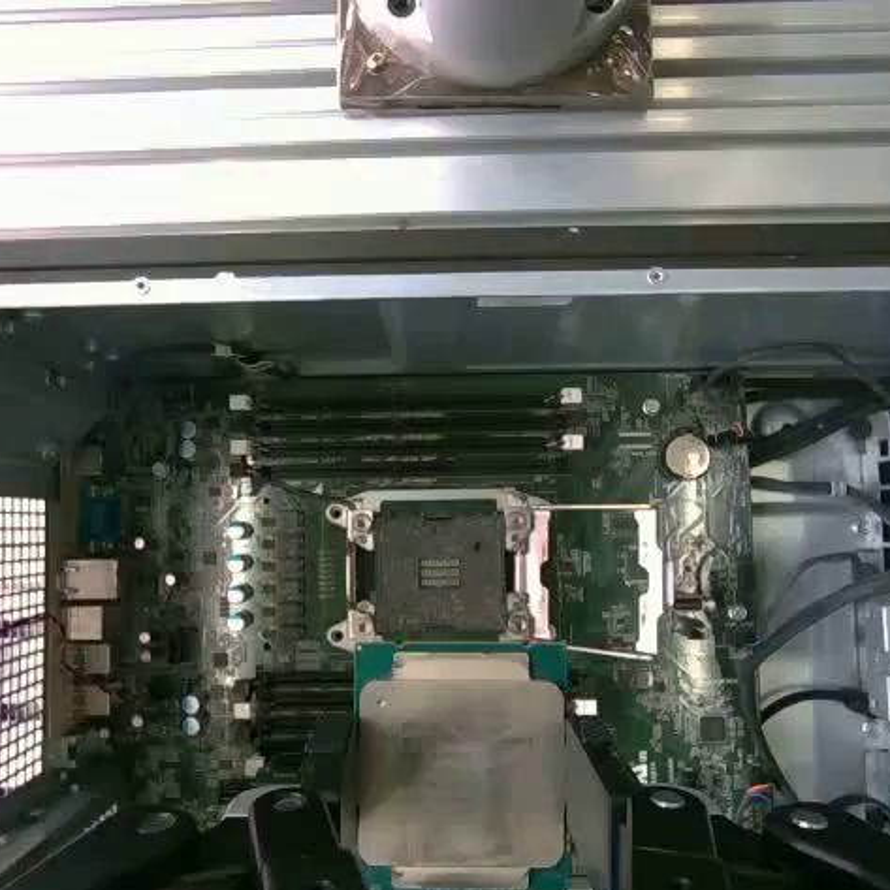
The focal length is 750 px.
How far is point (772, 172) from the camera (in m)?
0.37
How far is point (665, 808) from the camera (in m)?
0.11
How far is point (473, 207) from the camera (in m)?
0.38
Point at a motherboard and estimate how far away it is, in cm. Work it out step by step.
Position in the image: (290, 522)
Endpoints: (119, 600), (748, 589)
Apparent size = √((748 − 119)² + (600 − 589)²) = 629 px
Physical size ≈ 28.4 cm
Distance = focal length × physical size ÷ apparent size = 750 × 28.4 ÷ 629 = 33.9 cm
